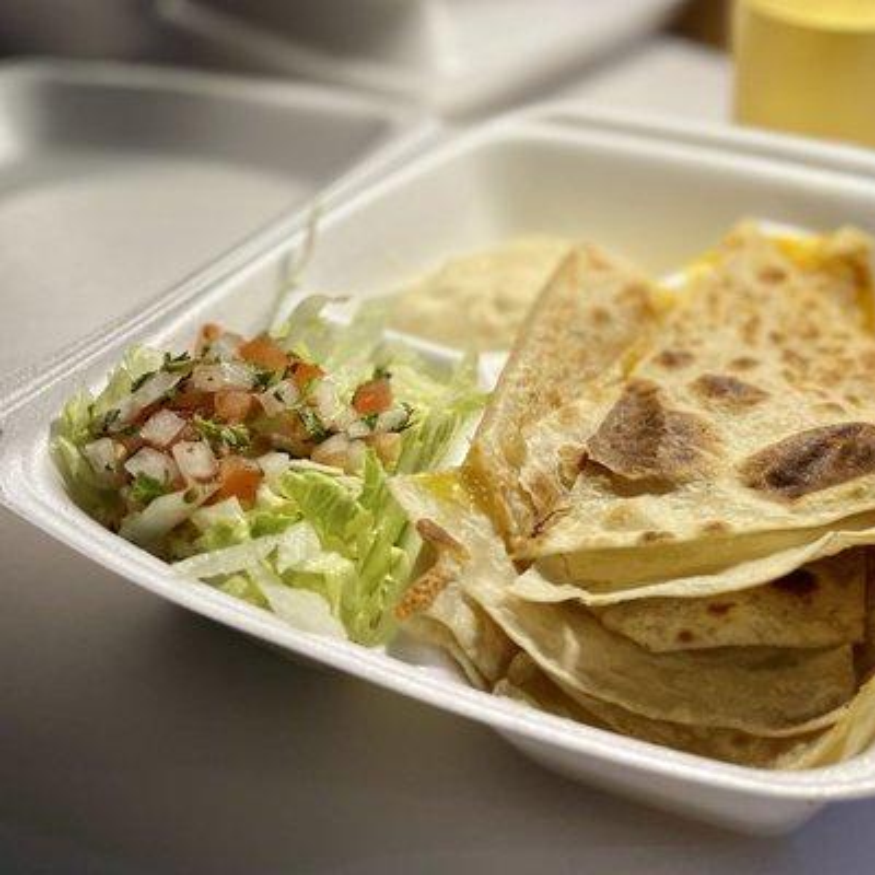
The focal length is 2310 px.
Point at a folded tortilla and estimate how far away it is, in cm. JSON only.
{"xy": [753, 440], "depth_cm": 40.4}
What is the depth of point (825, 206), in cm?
51.1
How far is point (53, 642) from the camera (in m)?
0.401
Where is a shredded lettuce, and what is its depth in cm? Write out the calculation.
Location: (298, 504)
Edges: (84, 508), (447, 460)
Apparent size = √((447 − 84)² + (508 − 460)²) = 366 px
Actual size ≈ 6.2 cm
Distance from the camera = focal length × actual size / apparent size = 2310 × 6.2 / 366 = 39.1 cm
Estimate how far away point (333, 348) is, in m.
0.447
